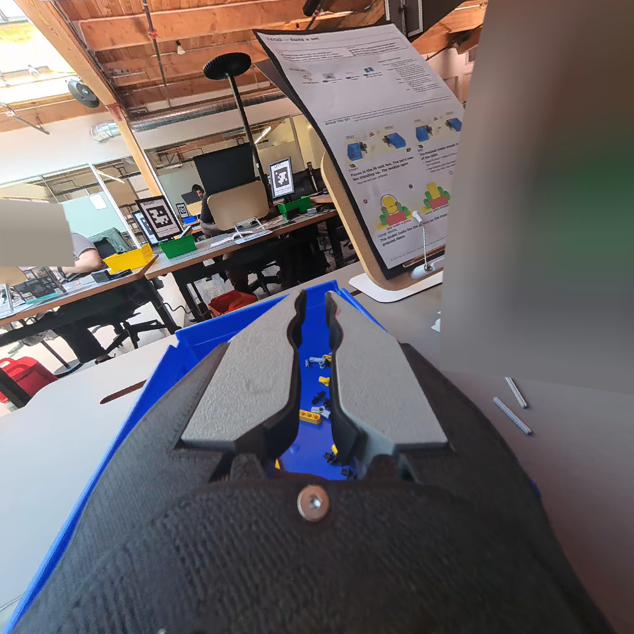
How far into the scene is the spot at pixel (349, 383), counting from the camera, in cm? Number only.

7.9

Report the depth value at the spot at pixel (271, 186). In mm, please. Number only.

2513

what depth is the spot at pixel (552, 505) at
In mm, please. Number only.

176

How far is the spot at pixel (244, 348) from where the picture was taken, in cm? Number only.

9.3

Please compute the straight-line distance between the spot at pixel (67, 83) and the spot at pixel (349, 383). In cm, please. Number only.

635.6

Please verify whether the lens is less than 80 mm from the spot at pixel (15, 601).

no

